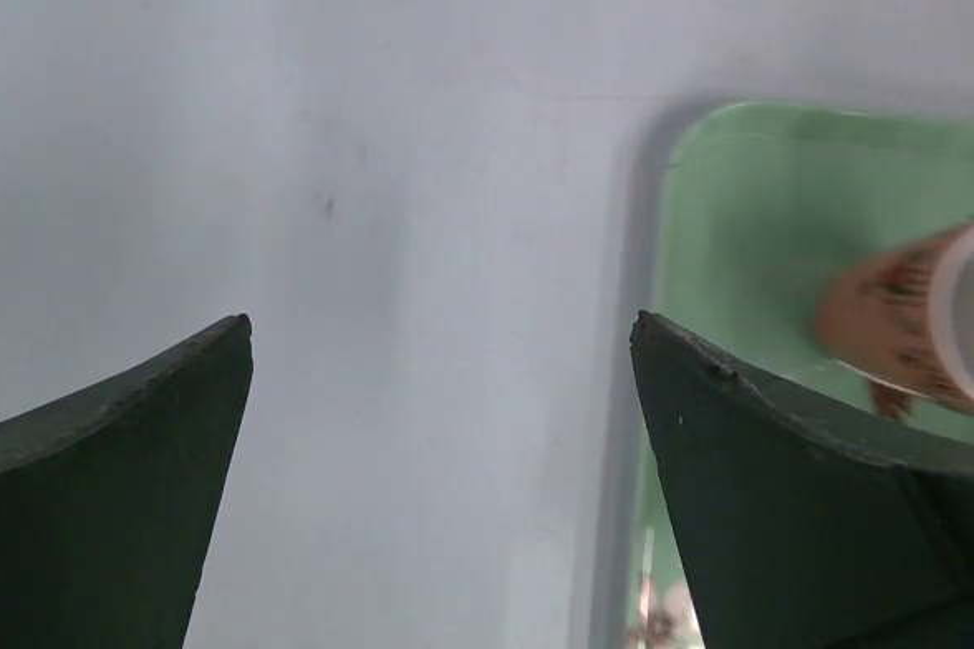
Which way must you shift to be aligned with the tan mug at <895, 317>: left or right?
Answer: right
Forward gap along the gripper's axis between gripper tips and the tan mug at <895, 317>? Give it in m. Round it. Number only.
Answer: 0.04
